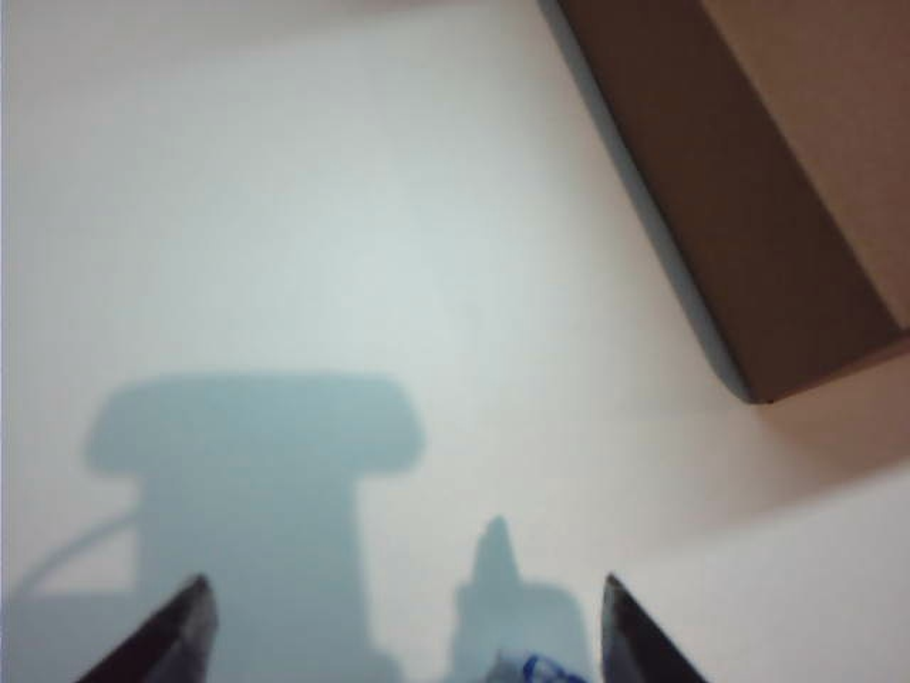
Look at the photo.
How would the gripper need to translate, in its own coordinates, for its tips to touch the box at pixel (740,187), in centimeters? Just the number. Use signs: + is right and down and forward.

[+7.6, -3.5, +9.4]

